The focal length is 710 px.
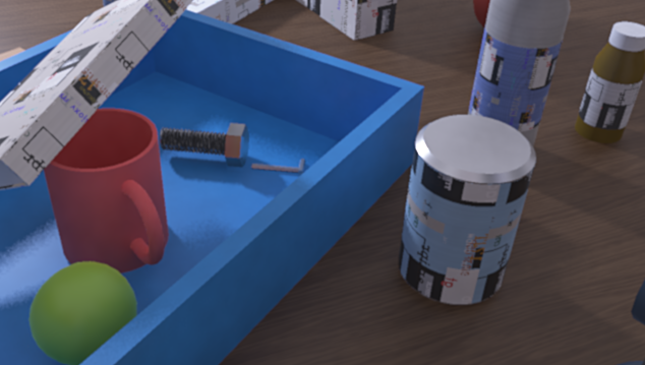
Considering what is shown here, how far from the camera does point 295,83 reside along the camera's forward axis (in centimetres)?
62.4

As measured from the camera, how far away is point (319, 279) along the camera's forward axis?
49.4cm

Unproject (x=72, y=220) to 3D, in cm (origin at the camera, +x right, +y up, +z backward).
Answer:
(-16.3, -2.5, -45.8)

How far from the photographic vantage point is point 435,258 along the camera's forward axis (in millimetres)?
457

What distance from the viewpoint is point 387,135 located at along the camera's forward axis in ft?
1.762

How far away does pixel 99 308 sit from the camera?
1.278 feet

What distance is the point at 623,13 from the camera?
2.945ft

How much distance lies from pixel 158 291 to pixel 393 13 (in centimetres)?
47.3

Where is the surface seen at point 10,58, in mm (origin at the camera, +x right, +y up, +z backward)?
(-257, 102, -577)

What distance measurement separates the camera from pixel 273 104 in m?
0.652

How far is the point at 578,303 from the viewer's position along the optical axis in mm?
487

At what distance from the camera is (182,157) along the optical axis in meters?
0.600

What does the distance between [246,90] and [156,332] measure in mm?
345

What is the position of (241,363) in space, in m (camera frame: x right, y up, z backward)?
(-0.050, -0.111, -0.432)
